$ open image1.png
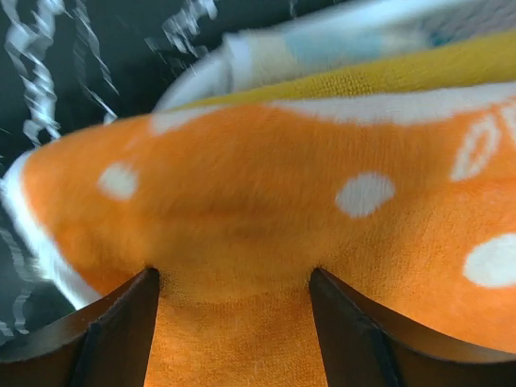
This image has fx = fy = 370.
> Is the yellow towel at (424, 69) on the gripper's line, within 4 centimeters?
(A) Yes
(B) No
(B)
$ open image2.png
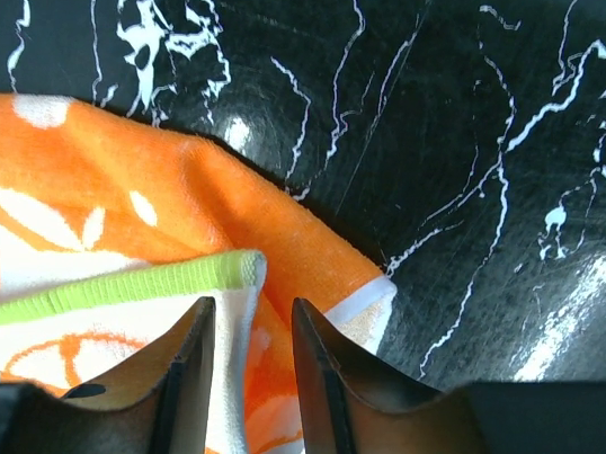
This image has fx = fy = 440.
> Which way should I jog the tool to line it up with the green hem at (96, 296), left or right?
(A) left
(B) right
(A)
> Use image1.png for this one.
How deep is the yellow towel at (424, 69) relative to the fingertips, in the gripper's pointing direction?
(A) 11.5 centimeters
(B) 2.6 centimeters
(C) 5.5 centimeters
(C)
